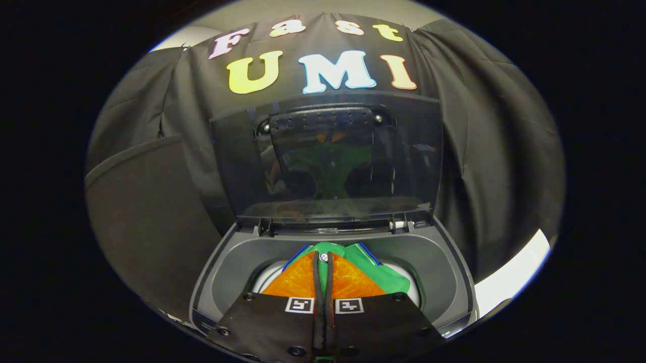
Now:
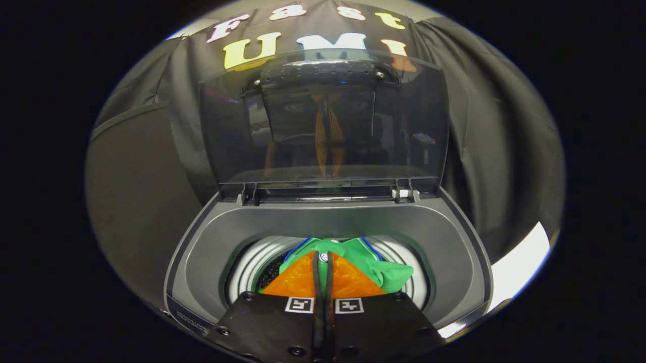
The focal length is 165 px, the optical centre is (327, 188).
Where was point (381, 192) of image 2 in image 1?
[380, 223]
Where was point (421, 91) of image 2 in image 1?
[417, 127]
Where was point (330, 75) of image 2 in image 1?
[332, 123]
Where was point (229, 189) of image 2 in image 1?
[245, 220]
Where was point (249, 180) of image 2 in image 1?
[263, 214]
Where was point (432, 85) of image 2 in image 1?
[431, 122]
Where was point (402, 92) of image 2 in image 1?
[399, 132]
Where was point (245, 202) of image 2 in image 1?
[261, 234]
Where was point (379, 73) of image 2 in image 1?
[378, 117]
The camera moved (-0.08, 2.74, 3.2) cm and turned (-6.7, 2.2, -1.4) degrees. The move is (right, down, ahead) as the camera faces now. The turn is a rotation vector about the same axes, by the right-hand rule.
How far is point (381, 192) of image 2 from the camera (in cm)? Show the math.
In image 1: (380, 223)
Lens distortion: too large to triangulate
Depth by eye ≈ 23.1 cm
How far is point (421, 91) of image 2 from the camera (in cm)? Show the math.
In image 1: (417, 127)
Lens distortion: too large to triangulate
Depth by eye ≈ 14.3 cm
